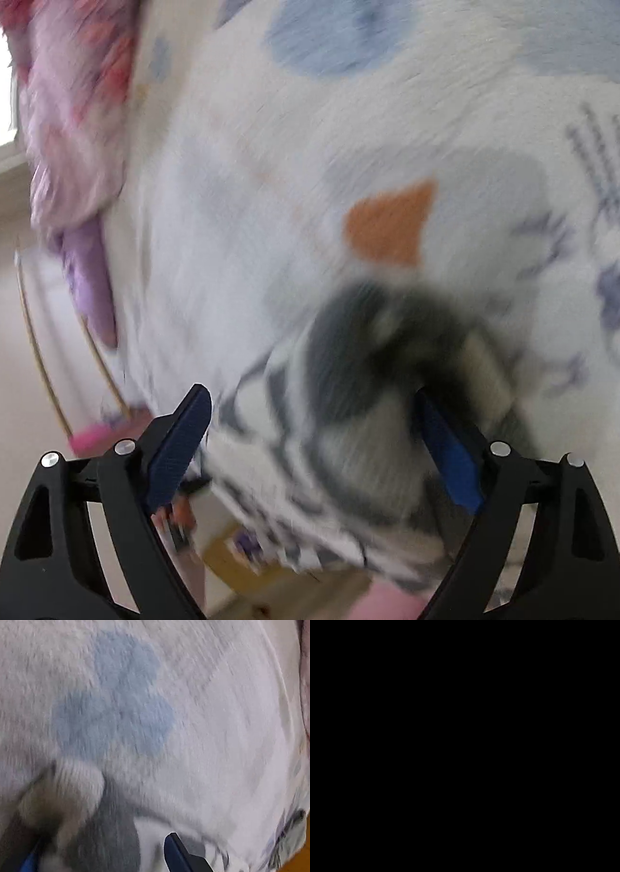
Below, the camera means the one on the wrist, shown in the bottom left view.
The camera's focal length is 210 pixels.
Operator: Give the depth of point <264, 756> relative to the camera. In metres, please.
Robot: 0.269 metres
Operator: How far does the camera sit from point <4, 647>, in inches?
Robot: 3.2 inches
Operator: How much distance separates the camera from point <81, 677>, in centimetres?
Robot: 11.0 centimetres
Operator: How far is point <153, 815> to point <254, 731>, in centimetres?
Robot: 16.1 centimetres
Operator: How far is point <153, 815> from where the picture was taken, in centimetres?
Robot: 15.3 centimetres
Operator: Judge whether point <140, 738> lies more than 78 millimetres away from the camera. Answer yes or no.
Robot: Yes
